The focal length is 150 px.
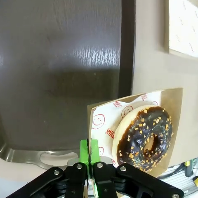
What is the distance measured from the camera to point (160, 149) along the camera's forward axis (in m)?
0.184

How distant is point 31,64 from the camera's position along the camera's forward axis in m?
0.243

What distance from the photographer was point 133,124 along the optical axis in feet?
0.523

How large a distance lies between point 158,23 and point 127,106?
0.705ft

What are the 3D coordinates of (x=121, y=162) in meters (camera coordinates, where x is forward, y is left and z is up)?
(0.165, -0.027, -0.074)

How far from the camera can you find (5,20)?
0.207 meters

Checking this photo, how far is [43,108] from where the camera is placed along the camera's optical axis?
0.274m

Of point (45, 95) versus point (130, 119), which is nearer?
point (130, 119)

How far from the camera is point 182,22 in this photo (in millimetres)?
273

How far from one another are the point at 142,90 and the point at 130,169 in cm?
23.3

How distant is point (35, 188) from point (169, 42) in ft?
1.005

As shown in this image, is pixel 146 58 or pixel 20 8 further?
pixel 146 58

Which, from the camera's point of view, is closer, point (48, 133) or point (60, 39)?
point (60, 39)

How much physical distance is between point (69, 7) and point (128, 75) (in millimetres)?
164

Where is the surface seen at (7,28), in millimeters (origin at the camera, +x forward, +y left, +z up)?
(213, 164, 128)

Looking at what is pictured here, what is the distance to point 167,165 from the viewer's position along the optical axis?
21.0 centimetres

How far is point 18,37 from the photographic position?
22.3cm
